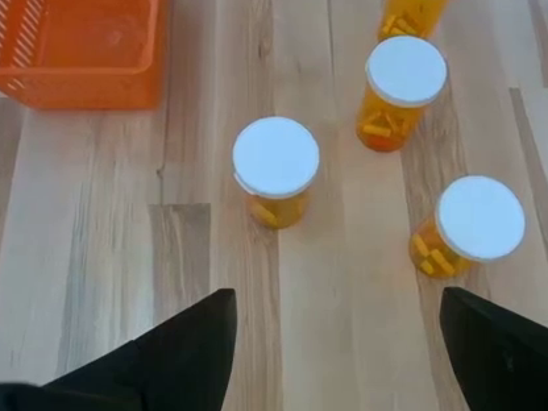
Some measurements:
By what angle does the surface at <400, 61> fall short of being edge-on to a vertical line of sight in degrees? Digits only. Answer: 90
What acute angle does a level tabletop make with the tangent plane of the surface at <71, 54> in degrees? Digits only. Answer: 2
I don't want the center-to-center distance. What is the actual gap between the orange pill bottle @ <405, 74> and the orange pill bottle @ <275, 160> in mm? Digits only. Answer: 47
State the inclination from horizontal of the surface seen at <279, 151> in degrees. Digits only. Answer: 0
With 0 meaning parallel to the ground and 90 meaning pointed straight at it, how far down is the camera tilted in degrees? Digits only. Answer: 69
